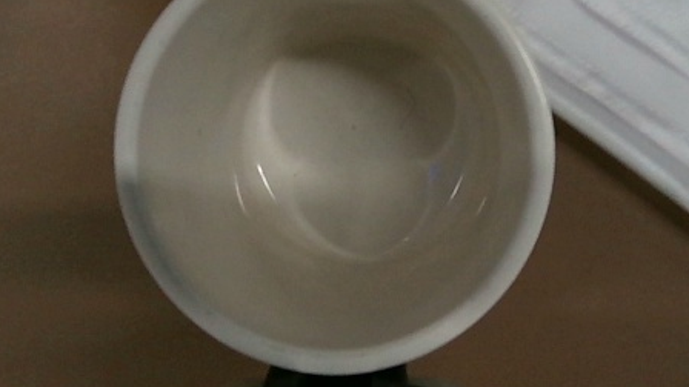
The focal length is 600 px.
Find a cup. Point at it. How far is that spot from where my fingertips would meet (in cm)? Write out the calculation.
Where the fingertips would meet: at (344, 350), depth ≈ 16.4 cm
Cup: at (337, 131), depth ≈ 19.7 cm
Ahead = object depth - fingertip depth = 19.7 - 16.4 = 3.3 cm
Right of the fingertips ≈ -0.4 cm
Down from the fingertips ≈ -6.1 cm
Distance = √(ahead² + right² + down²) = √(3.3² + (-0.4)² + (-6.1)²) = 6.9 cm
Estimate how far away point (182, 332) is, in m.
0.231
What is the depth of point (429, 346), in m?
0.127
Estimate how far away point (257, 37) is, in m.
0.165
